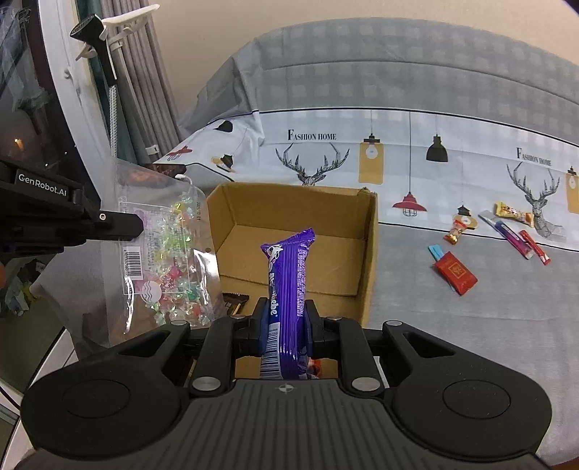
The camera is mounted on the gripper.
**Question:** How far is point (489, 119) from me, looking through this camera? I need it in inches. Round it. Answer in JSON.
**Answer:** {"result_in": 19}

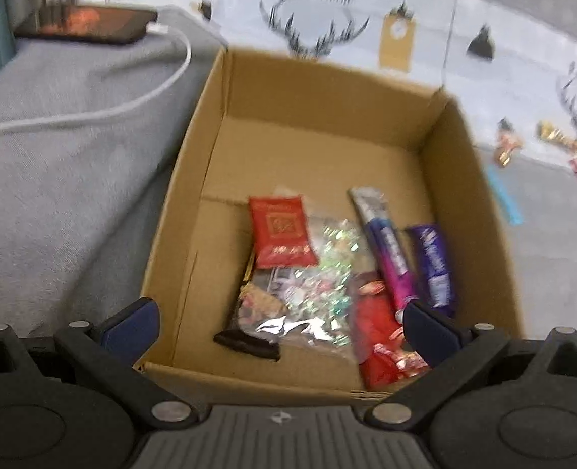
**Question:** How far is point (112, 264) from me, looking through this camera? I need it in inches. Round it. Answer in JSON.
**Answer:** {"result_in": 11}

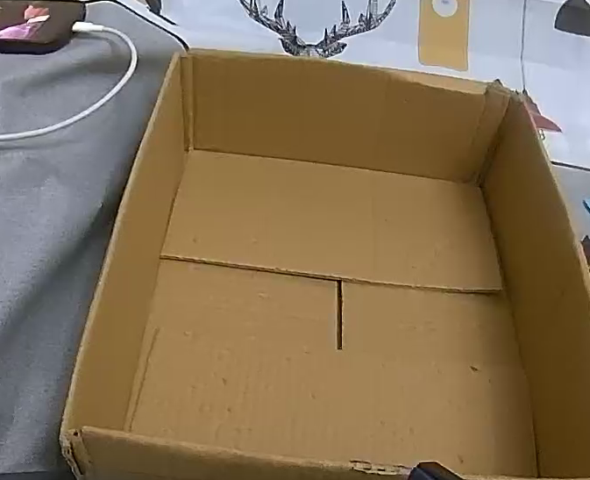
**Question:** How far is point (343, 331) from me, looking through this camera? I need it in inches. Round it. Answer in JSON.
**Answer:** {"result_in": 18}

